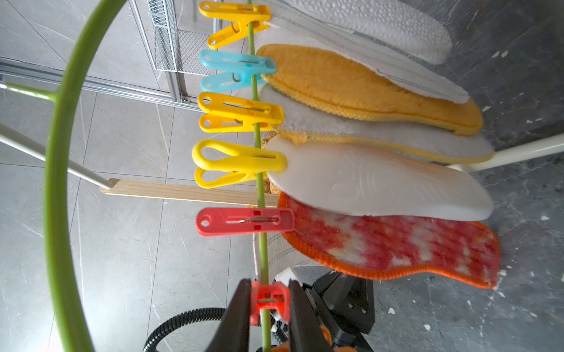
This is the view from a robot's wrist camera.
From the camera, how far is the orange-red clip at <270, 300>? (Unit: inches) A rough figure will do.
Approximately 4 inches.
